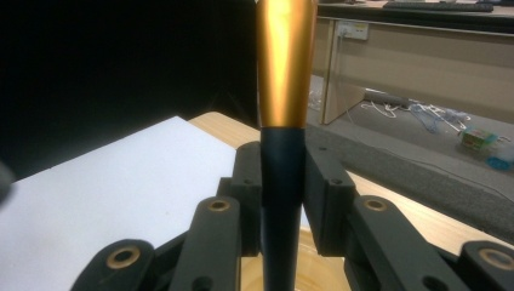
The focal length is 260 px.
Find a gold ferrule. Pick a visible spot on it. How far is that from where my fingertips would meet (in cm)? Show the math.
Where the fingertips would meet: at (277, 160), depth: about 11.2 cm
Gold ferrule: at (286, 16), depth: about 7.6 cm
Ahead = object depth - fingertip depth = 7.6 - 11.2 = -3.6 cm
Right of the fingertips: about 0.0 cm
Down from the fingertips: about -4.4 cm
Distance = sqrt(ahead^2 + right^2 + down^2) = sqrt((-3.6)^2 + 0.0^2 + (-4.4)^2) = 5.7 cm
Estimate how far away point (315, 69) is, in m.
1.801
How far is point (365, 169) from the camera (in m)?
1.537
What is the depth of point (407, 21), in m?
0.917
